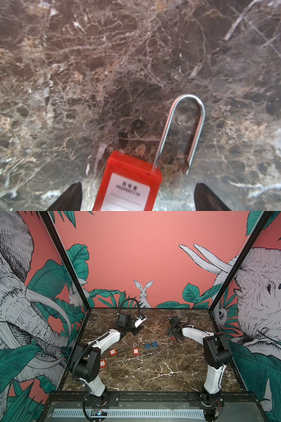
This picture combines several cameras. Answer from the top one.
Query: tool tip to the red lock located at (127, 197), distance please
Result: I estimate 0.8 centimetres.
